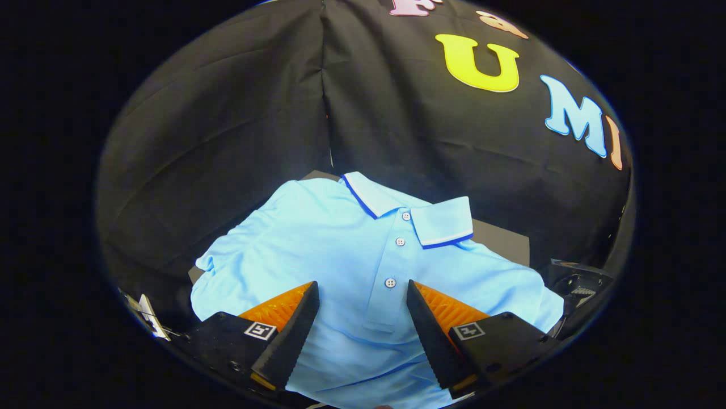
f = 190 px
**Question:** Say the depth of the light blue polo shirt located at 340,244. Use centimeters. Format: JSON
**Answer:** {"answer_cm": 18.0}

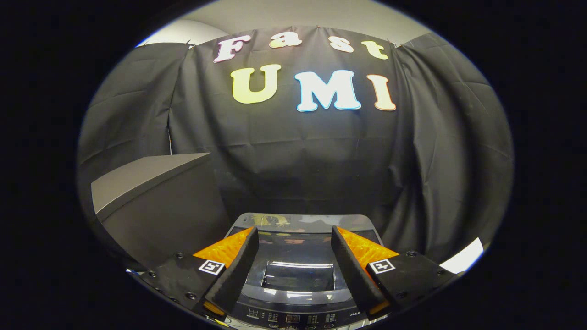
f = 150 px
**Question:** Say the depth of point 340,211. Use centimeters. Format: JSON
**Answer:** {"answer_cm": 92.3}

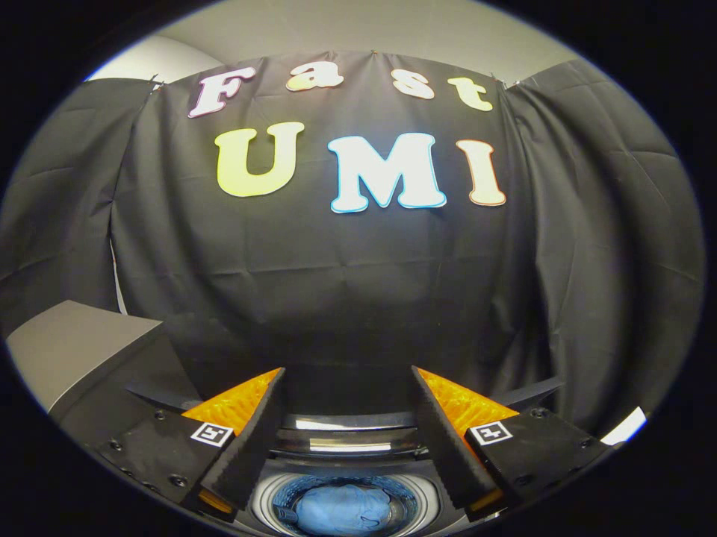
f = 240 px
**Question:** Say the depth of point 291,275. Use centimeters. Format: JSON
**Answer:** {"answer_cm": 76.2}

